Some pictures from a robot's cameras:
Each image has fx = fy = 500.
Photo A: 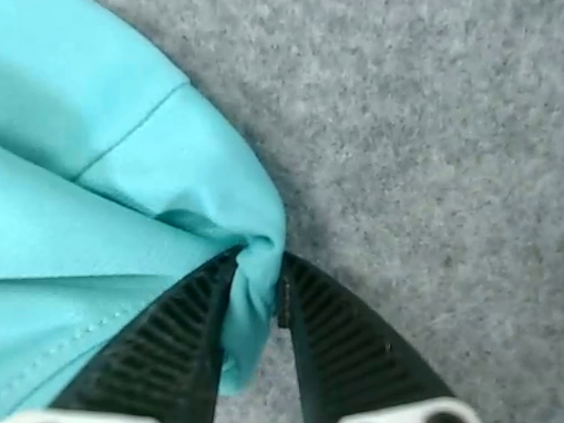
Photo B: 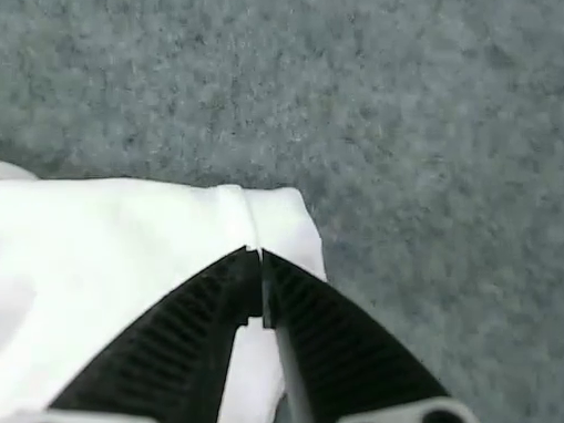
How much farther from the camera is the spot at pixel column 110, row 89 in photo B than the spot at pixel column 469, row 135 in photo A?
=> 5.9 centimetres
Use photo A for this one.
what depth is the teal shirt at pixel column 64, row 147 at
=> about 12.0 centimetres
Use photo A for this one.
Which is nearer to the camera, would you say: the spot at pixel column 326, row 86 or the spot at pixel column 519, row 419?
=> the spot at pixel column 326, row 86
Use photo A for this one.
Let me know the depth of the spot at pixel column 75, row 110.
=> about 11.7 centimetres
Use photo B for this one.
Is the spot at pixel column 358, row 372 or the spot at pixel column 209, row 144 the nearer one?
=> the spot at pixel column 358, row 372
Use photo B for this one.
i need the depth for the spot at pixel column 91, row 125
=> about 18.4 centimetres
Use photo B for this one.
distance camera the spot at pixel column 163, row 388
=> about 8.8 centimetres
